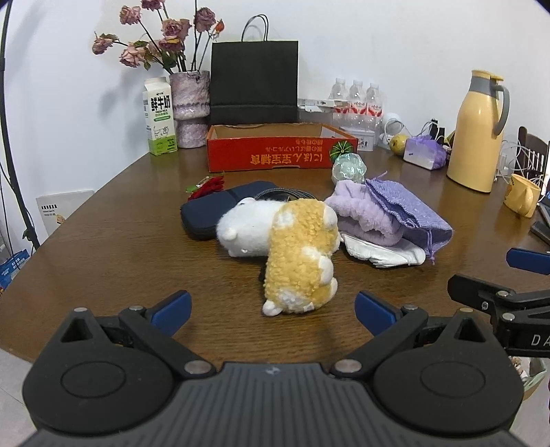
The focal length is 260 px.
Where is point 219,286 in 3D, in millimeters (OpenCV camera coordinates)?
(-52, 55, 238)

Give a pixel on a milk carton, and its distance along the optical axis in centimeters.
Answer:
[158,117], 63.4 centimeters

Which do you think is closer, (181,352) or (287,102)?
(181,352)

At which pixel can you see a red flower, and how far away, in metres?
(210, 186), 0.356 metres

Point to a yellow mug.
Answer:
[523,199]

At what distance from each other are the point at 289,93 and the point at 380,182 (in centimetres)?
51.8

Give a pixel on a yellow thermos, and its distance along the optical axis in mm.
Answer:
(481, 127), 428 mm

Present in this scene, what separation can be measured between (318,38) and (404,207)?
746 millimetres

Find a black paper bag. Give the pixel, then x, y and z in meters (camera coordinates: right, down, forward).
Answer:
[254, 83], at (-0.053, -0.419, 0.652)

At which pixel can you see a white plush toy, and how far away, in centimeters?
(248,227), 23.5 centimeters

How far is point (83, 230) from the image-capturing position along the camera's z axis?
321mm

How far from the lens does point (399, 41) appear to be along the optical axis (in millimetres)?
656

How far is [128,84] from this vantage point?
0.700 meters

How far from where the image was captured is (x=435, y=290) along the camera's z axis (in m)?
0.226

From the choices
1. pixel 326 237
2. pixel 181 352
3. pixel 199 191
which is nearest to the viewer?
pixel 181 352

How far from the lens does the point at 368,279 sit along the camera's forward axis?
0.247 m

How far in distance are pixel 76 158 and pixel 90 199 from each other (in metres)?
0.647

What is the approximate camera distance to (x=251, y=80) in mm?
649

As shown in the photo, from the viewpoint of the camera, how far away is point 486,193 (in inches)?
19.69

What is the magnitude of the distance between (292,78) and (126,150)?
0.650m

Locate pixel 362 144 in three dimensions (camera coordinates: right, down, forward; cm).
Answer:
(27.5, -26.1, 73.1)

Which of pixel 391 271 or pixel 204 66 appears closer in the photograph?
pixel 391 271

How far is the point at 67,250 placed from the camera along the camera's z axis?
0.275 m
